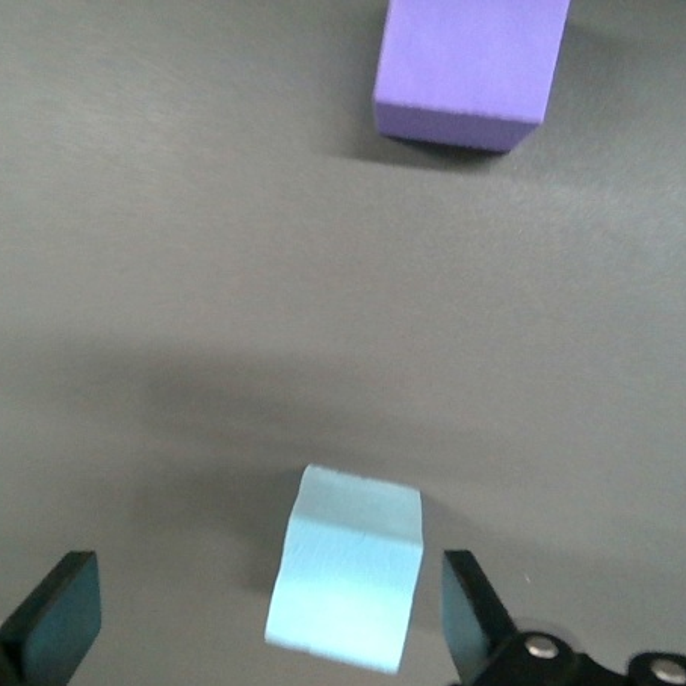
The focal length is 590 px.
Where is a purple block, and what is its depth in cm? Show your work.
Pixel: (470, 70)
Opposite edges: (379, 53), (554, 80)
Apparent span = sqrt((554 - 379)**2 + (80 - 53)**2) = 177 px
Actual span ~ 6.4 cm
Distance from the camera = focal length * actual span / apparent span = 590 * 6.4 / 177 = 21.3 cm
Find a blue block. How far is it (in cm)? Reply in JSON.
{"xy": [346, 567], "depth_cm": 23.4}
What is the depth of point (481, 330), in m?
0.277
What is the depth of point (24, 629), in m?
0.116
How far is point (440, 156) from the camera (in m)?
0.267
